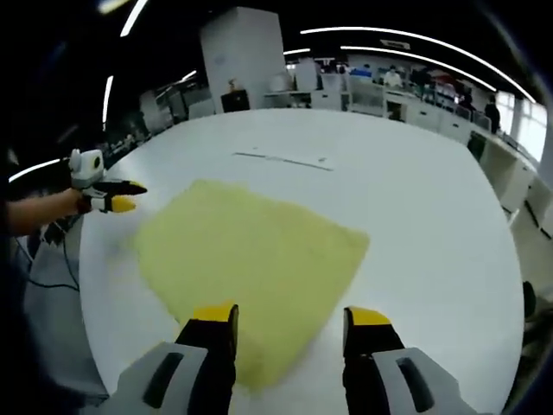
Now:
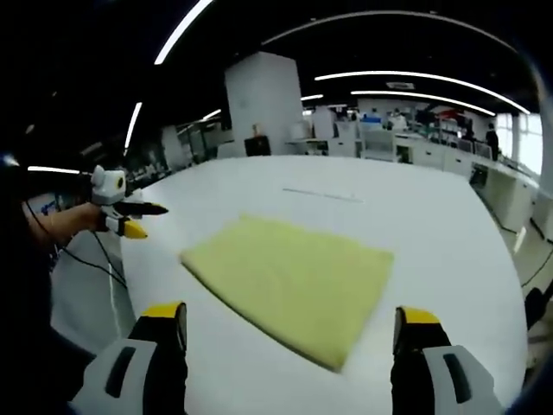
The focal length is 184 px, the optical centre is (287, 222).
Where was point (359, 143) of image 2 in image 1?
[345, 95]
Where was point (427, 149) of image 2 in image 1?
[421, 108]
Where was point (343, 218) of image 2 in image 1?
[298, 196]
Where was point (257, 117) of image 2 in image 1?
[235, 72]
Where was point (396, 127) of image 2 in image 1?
[388, 83]
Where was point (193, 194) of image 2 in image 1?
[148, 167]
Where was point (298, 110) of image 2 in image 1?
[280, 63]
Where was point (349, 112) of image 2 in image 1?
[338, 66]
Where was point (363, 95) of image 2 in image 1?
[354, 51]
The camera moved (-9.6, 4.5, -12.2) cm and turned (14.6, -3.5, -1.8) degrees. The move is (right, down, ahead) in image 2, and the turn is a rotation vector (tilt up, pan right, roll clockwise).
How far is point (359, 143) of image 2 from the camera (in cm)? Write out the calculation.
In image 1: (345, 95)
Lens distortion: too large to triangulate
Depth by eye ≈ 211.9 cm
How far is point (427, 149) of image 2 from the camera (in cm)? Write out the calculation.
In image 1: (421, 108)
Lens distortion: too large to triangulate
Depth by eye ≈ 157.6 cm
